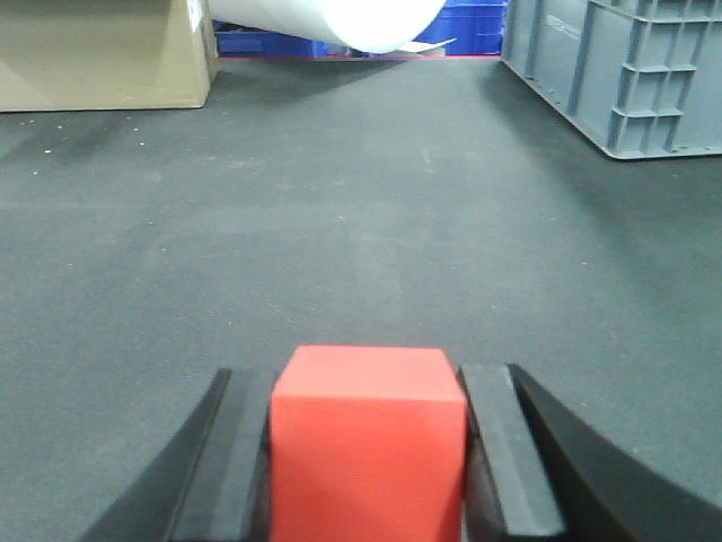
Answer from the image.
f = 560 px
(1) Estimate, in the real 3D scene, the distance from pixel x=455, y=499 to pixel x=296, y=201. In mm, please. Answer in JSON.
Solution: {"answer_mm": 666}
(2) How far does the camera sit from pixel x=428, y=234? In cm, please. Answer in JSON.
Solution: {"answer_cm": 67.1}
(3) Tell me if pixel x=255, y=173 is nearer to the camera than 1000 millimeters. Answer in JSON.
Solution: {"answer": true}
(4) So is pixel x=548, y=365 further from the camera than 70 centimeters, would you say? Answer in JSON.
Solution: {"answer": false}
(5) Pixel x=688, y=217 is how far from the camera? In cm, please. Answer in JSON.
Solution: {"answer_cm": 68.5}
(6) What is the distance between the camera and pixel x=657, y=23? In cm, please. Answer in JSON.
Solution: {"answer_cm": 71.1}
